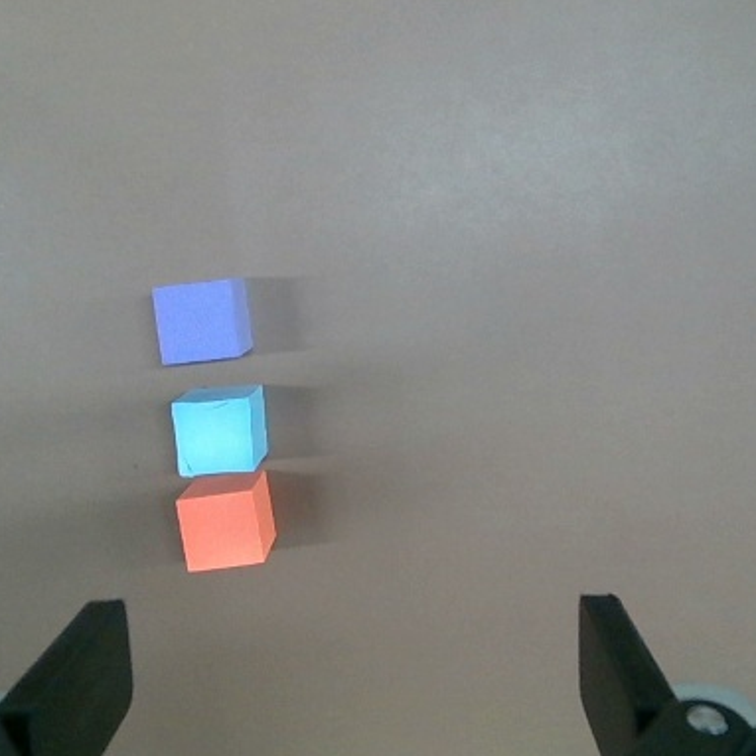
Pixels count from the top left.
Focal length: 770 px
- Would the left arm have the shorter reach to the orange block at (224, 508), if arms stood at the photo's left and right edges?
[1] yes
[2] no
- 1
- If one sentence says the blue block at (218, 423) is not left of centre and another says the blue block at (218, 423) is not right of centre, which sentence is wrong, the second or the first?
[1] the second
[2] the first
- 2
